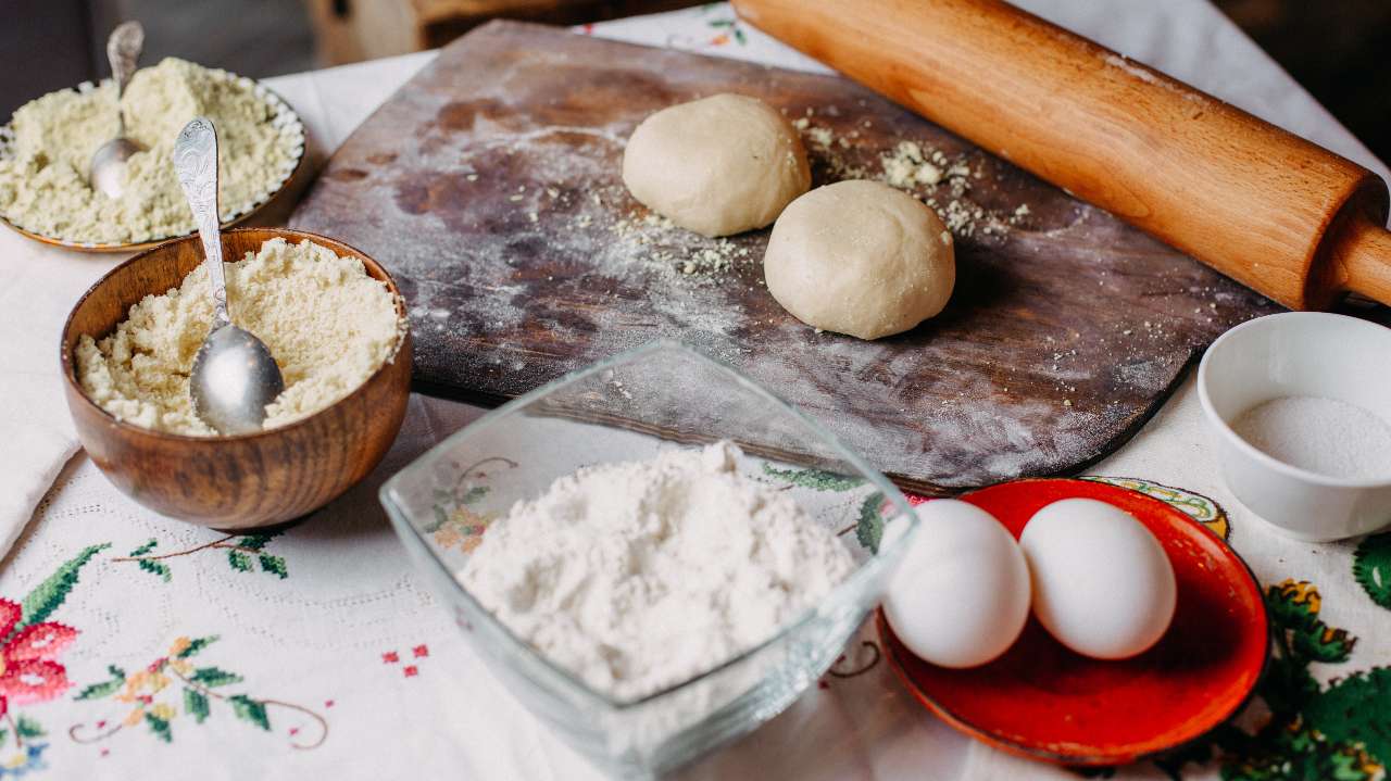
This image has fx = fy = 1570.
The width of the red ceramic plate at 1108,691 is 0.113 m.
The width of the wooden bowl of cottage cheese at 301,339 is 0.119 m.
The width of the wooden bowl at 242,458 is 0.111 m.
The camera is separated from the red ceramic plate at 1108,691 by 0.500 m.
